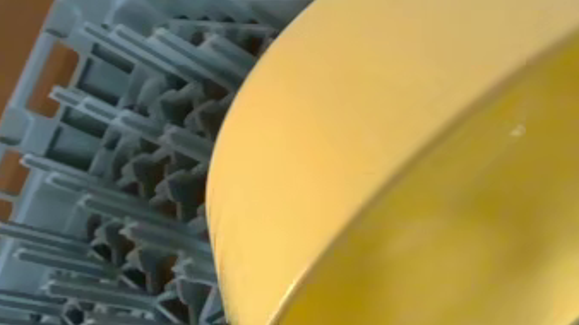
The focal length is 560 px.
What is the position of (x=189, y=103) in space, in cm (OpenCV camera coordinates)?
(-7.5, -4.4, 41.0)

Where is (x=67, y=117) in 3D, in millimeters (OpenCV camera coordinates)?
(-184, -37, 448)

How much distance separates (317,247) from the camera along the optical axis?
7.2cm

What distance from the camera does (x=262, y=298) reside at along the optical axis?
0.08 m

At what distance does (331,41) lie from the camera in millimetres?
92

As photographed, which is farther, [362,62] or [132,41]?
[132,41]

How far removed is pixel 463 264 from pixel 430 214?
0.02 metres

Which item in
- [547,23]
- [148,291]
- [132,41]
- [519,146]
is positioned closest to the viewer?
[547,23]

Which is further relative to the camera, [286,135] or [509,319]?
[509,319]

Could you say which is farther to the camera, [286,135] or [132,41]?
[132,41]

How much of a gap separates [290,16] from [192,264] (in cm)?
16.7

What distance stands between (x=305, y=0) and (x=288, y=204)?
0.836 ft

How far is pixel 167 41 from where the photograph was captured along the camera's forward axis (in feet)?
1.28

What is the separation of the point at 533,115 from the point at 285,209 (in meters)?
0.10

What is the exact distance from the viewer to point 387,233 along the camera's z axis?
16.1cm

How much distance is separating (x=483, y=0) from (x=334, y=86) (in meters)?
0.02

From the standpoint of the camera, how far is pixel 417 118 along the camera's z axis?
0.233 feet

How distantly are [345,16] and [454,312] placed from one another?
0.345ft

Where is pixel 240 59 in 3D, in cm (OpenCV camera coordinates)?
(-3.4, -7.0, 37.6)

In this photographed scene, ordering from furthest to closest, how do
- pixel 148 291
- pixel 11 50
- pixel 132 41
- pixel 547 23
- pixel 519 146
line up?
pixel 11 50, pixel 132 41, pixel 148 291, pixel 519 146, pixel 547 23

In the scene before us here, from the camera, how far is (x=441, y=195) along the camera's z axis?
0.533 ft

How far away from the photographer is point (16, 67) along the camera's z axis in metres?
0.61

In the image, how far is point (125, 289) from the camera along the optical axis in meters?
0.38
